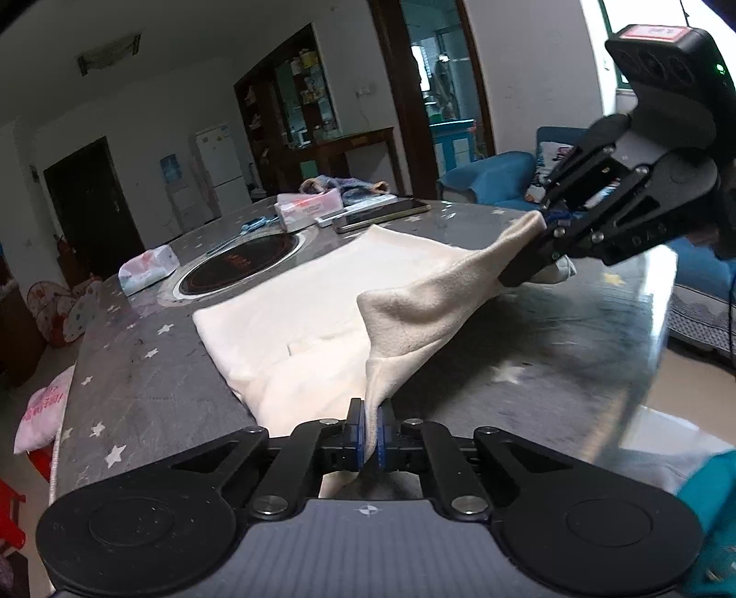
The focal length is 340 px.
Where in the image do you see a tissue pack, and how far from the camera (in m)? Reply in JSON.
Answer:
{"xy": [147, 267], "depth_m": 0.589}

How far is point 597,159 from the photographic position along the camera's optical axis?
0.160m

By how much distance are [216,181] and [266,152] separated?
2.761 ft

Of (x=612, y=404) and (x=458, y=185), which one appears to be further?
(x=458, y=185)

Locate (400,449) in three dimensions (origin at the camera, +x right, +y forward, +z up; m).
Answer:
(0.009, 0.098, -0.038)

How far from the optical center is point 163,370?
31.4 centimetres

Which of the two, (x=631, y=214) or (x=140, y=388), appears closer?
(x=631, y=214)

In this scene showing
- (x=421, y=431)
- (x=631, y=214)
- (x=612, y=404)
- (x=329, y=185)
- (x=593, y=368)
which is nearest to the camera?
(x=421, y=431)

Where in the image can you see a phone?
[382,216]

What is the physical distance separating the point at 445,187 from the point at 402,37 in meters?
1.812

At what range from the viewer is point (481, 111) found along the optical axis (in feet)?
6.116

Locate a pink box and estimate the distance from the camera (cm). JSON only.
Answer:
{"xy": [308, 212], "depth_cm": 61.7}

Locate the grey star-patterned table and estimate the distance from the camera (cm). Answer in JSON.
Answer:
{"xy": [147, 396], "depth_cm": 28.1}

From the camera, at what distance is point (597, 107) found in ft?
4.213

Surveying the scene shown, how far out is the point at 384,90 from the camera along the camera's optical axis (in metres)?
2.343

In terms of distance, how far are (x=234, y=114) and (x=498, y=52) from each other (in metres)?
4.045

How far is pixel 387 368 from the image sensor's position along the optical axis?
155 millimetres

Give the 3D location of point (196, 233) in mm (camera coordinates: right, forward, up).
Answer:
(-550, 955, 286)

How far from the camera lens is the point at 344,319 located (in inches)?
11.96

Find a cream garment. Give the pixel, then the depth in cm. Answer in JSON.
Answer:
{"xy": [295, 322], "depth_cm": 32.3}

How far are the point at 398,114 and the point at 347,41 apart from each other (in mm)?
913

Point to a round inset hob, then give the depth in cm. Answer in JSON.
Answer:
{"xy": [239, 265], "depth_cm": 55.6}

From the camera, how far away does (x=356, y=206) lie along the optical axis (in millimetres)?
617
